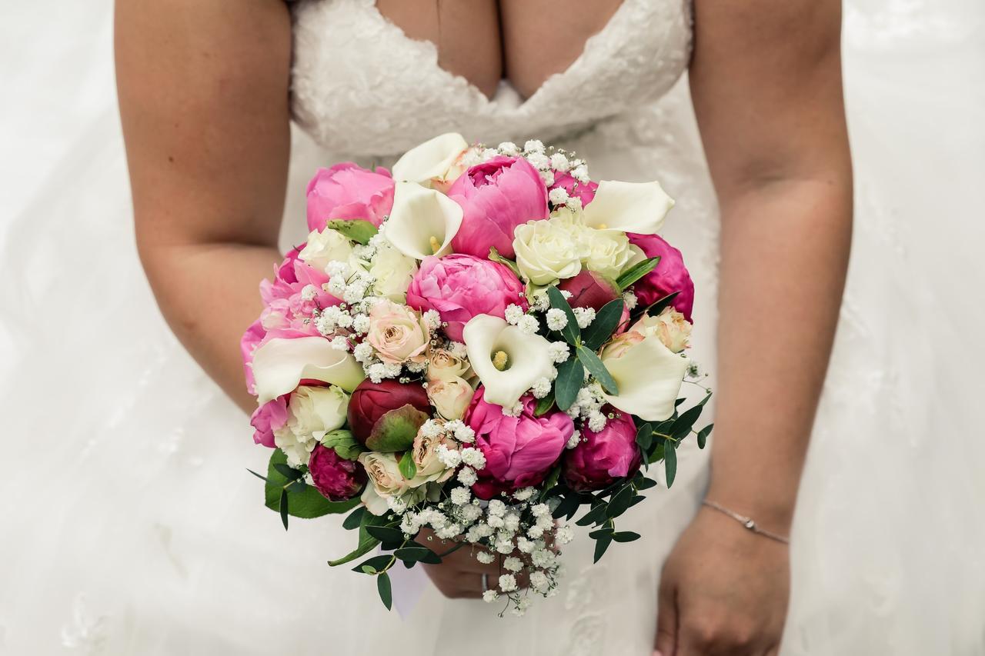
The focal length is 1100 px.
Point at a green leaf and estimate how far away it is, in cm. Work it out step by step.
Location: (298, 498)
Endpoints: (267, 477), (348, 511)
Apparent span = sqrt((348 - 267)**2 + (511 - 477)**2) = 88 px
Physical span ~ 5.6 cm
Depth = focal length * physical span / apparent span = 1100 * 5.6 / 88 = 70.0 cm
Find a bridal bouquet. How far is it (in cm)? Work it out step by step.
Location: (475, 358)
Endpoints: (270, 504), (672, 205)
Apparent span = sqrt((672 - 270)**2 + (504 - 205)**2) = 501 px
Physical span ~ 28.5 cm
Depth = focal length * physical span / apparent span = 1100 * 28.5 / 501 = 62.6 cm
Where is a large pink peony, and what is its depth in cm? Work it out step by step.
Location: (464, 290)
Endpoints: (407, 290), (522, 290)
Apparent span = 522 - 407 = 115 px
Physical span ~ 6.3 cm
Depth = focal length * physical span / apparent span = 1100 * 6.3 / 115 = 60.3 cm
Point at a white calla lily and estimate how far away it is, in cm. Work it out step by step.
Location: (302, 365)
Endpoints: (253, 368), (358, 364)
Apparent span = sqrt((358 - 253)**2 + (368 - 364)**2) = 105 px
Physical span ~ 5.9 cm
Depth = focal length * physical span / apparent span = 1100 * 5.9 / 105 = 61.8 cm
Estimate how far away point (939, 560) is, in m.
0.947
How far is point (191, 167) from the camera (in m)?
0.843
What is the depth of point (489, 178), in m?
0.635
